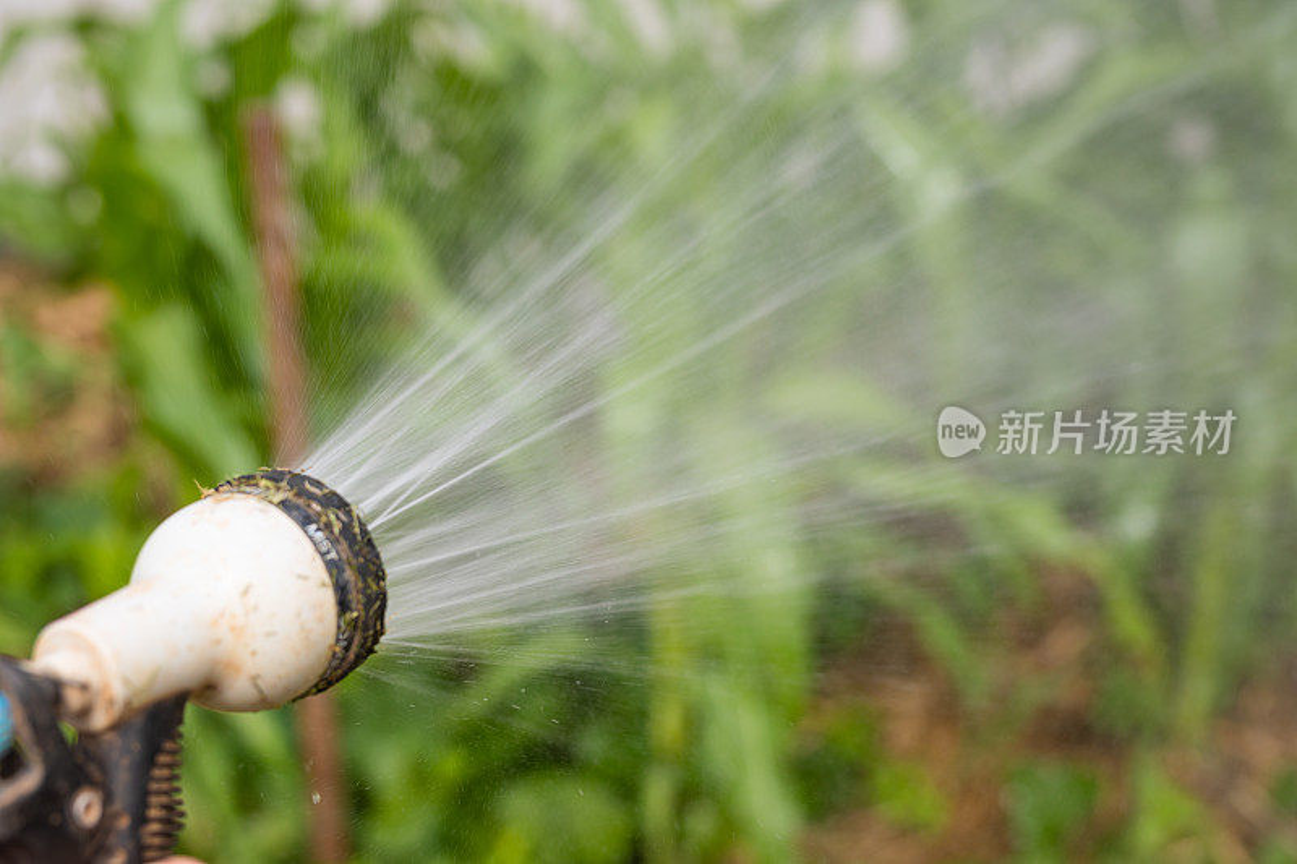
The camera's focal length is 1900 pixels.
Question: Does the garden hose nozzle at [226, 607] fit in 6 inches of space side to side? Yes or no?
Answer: Yes.

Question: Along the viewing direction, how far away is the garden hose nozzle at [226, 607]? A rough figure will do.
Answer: 0.56 meters.

